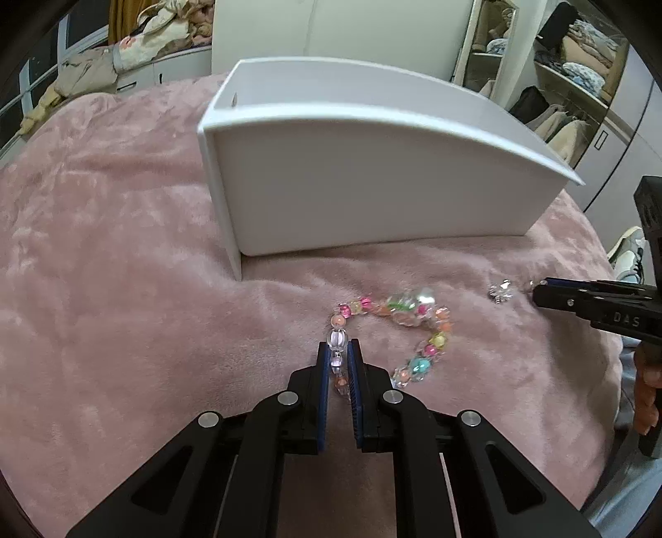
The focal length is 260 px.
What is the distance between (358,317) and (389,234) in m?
0.062

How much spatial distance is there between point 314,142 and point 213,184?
0.149 feet

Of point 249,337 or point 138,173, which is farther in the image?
point 138,173

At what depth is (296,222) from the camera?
0.137 meters

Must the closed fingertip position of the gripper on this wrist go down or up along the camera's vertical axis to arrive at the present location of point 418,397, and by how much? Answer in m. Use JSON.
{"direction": "down", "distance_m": 0.025}

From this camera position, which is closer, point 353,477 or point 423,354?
point 353,477

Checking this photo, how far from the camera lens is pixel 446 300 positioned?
0.158 metres

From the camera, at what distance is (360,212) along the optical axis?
141 mm

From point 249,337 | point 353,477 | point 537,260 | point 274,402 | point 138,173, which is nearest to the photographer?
point 274,402

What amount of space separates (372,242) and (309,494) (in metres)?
0.154

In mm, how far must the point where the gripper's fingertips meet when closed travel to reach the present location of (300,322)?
23

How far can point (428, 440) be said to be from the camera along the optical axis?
0.054 metres

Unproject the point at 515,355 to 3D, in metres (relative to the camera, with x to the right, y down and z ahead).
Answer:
(0.125, 0.048, 0.137)

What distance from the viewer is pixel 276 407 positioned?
0.228 feet

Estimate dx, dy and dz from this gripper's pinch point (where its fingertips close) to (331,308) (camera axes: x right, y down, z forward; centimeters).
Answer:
(-0.1, -2.2, 1.2)

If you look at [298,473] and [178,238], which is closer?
[298,473]

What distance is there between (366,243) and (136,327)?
15.3 cm

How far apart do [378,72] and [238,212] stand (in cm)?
20.6

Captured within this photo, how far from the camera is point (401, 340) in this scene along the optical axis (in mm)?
139

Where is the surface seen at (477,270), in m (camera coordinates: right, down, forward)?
(0.113, -0.012, 0.177)

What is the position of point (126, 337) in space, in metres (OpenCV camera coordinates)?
(-0.111, 0.028, 0.101)

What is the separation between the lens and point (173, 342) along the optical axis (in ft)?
0.353

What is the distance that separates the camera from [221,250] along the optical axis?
143mm

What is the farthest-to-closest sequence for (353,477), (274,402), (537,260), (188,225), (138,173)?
(537,260) > (138,173) > (188,225) > (353,477) > (274,402)

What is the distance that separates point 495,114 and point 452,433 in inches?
12.90

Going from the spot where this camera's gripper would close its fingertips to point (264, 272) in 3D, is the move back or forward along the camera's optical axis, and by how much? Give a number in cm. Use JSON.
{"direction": "forward", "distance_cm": 2.0}

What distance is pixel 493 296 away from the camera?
165 millimetres
